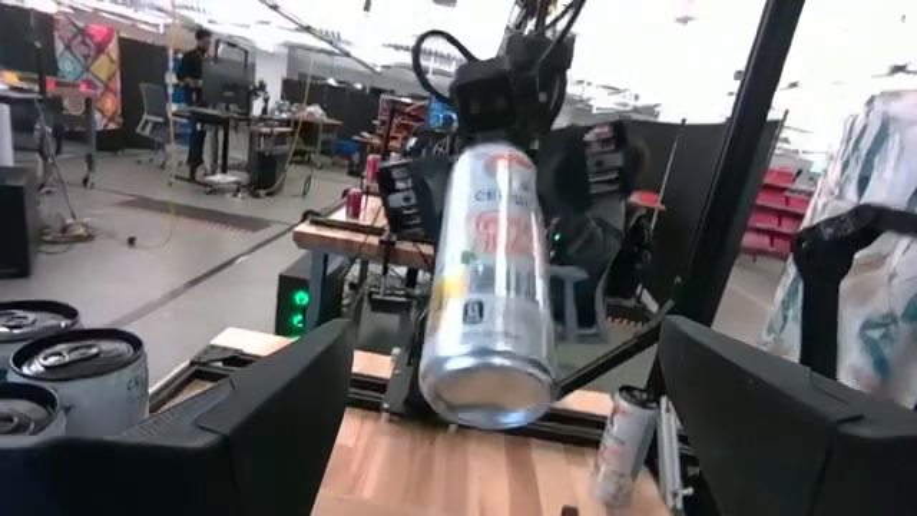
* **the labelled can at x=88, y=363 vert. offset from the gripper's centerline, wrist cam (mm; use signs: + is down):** 71
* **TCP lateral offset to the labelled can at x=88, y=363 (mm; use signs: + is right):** -198
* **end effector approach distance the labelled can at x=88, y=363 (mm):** 102
